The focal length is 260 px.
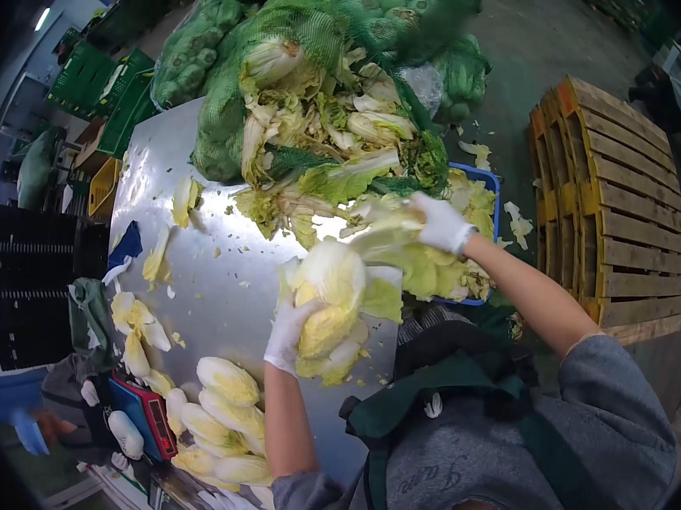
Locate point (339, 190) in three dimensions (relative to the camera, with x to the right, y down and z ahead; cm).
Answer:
(-0.2, -13.6, 54.2)

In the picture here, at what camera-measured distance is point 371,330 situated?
21.14 inches

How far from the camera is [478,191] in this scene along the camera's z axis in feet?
3.325

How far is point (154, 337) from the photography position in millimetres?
654

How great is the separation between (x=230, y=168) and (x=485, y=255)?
563 millimetres

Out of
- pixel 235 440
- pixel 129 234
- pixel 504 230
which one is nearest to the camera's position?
pixel 235 440

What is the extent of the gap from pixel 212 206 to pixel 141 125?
704 mm

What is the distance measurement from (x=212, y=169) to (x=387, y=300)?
517mm

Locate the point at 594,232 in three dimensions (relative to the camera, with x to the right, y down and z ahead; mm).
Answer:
(980, -93, 646)

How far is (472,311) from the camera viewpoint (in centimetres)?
128.0

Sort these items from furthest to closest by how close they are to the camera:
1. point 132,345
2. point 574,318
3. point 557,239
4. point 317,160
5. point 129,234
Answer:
point 557,239, point 129,234, point 132,345, point 317,160, point 574,318

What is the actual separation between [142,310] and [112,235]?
1.357ft

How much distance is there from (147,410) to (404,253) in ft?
3.172

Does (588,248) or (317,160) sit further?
(588,248)

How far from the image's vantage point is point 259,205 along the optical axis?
1.770 ft

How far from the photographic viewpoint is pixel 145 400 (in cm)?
59.9

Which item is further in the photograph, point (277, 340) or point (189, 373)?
point (189, 373)

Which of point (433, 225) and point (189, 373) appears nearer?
point (433, 225)

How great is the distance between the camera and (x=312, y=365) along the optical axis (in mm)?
537

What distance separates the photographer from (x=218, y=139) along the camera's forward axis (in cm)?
49.5

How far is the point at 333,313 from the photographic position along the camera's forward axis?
1.265ft

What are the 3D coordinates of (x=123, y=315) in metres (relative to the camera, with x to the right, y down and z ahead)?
(-0.818, 0.221, 0.705)

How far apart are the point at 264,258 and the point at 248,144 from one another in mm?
264
